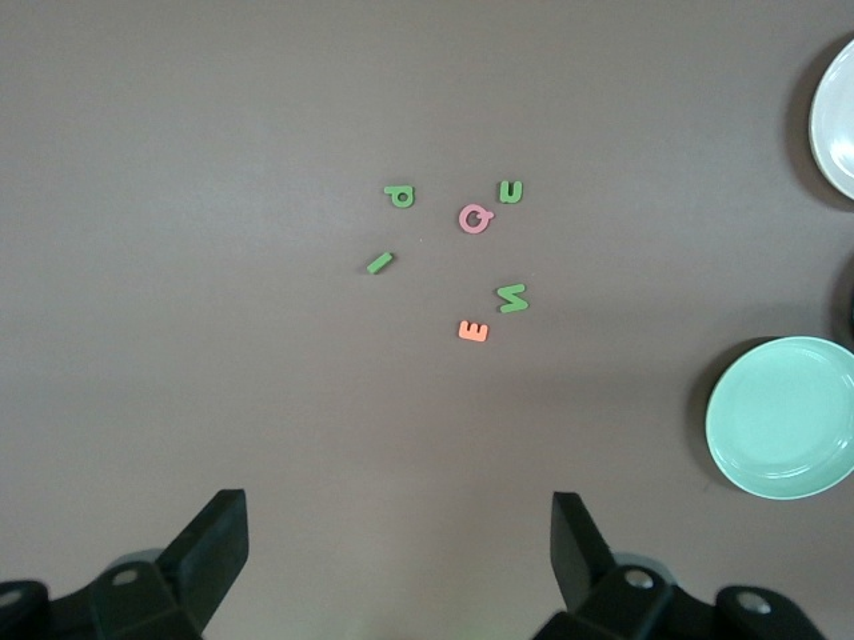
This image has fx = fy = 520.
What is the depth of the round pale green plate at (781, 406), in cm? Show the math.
Actual size ≈ 19.5 cm
Edge pixels: (779, 339), (779, 499)
Size in the image = 499 − 339 = 160 px
Distance = focal length × actual size / size in the image = 520 × 19.5 / 160 = 63.4 cm
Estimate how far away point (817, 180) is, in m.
0.585
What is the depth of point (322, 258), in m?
0.606
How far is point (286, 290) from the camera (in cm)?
61.2
